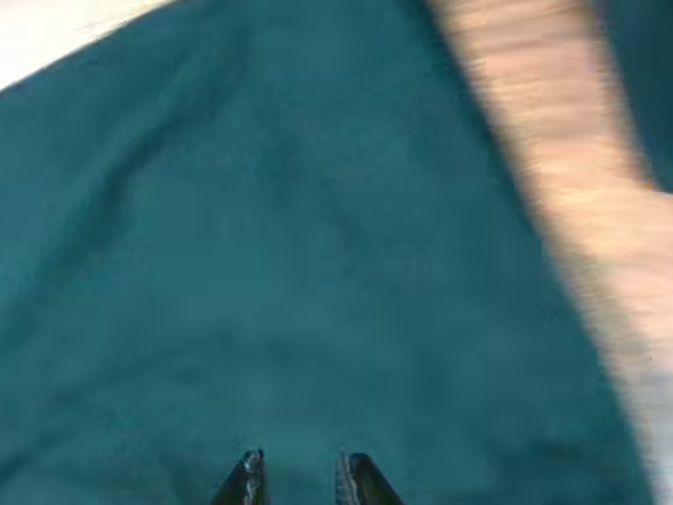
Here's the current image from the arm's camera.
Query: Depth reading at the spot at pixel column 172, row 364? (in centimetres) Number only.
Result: 27.0
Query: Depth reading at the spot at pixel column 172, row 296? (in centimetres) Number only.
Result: 27.4
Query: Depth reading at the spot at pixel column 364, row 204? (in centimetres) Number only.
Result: 25.6
